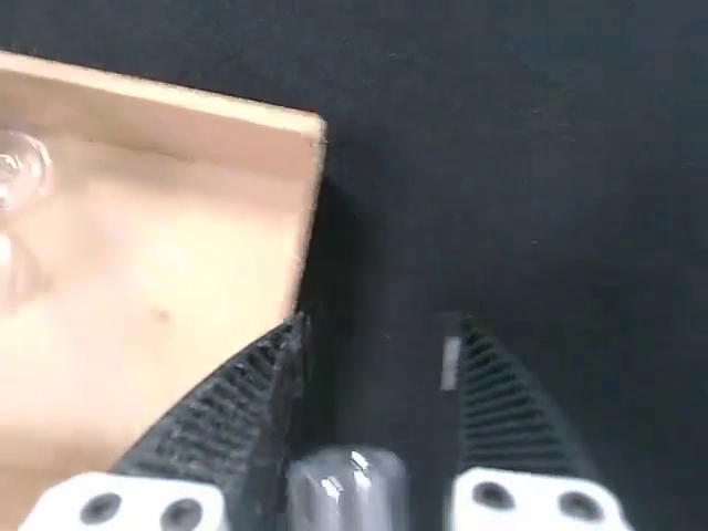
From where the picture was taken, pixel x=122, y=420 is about 20.2 cm away.
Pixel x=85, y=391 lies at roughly 20.4 cm from the camera.
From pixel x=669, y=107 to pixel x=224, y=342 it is 22.5 cm.
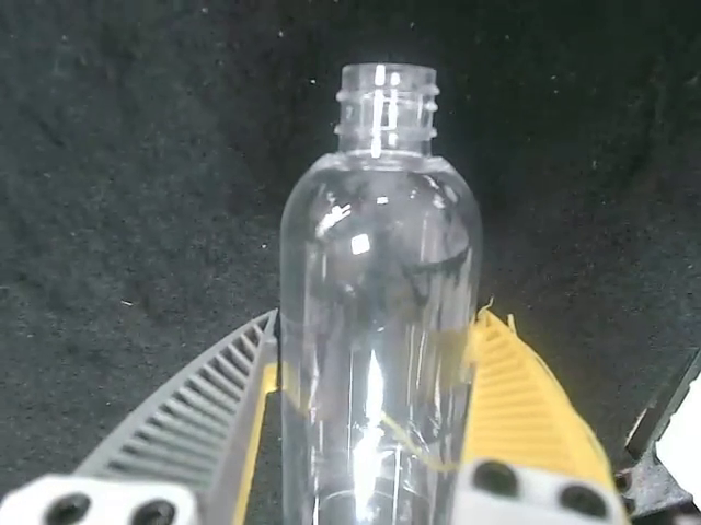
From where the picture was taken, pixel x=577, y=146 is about 13.7 cm away.
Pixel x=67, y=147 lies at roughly 13.3 cm from the camera.
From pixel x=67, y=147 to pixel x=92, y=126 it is 0.9 cm.
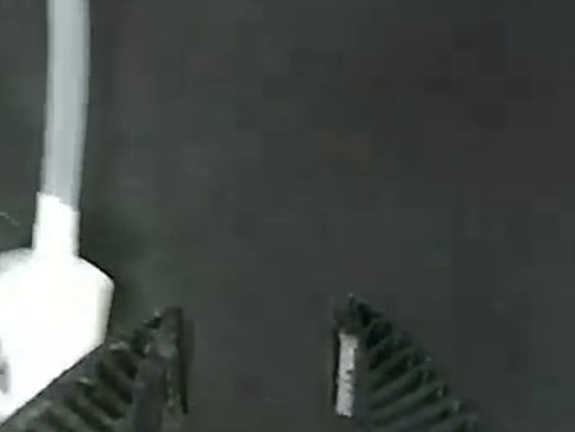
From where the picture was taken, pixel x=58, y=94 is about 19.0 cm away.
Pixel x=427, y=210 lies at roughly 21.4 cm from the camera.
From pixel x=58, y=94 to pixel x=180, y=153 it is 3.4 cm.
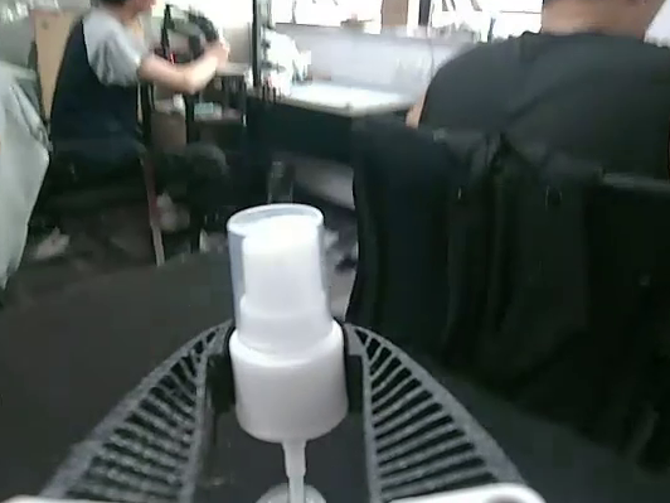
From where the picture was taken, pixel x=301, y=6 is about 302.6 cm away.
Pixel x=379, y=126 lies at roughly 72.6 cm from the camera.
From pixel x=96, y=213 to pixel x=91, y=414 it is 165.1 cm.
